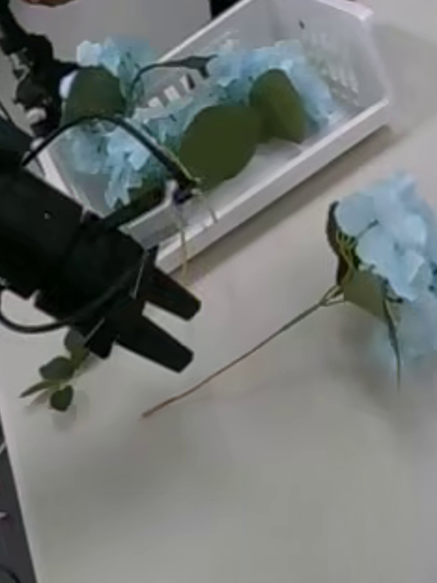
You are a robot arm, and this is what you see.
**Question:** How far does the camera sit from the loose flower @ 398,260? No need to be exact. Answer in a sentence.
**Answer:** Seen from the camera, the loose flower @ 398,260 lies at a depth of 55 centimetres.

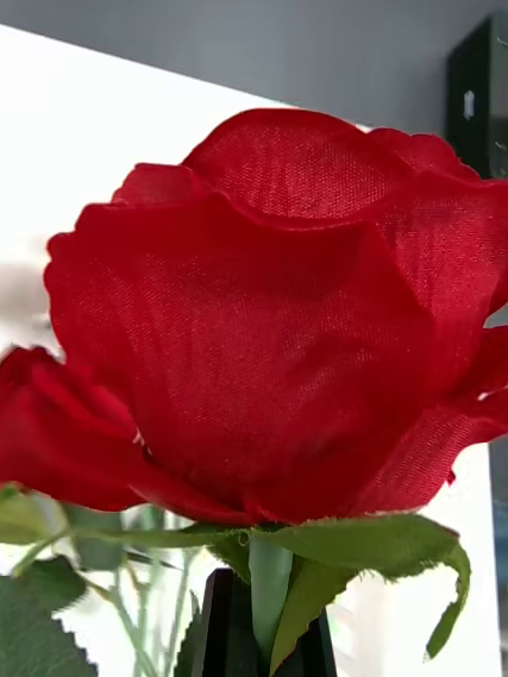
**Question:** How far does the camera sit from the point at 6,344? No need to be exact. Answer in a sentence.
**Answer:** Seen from the camera, the point at 6,344 lies at a depth of 29 centimetres.

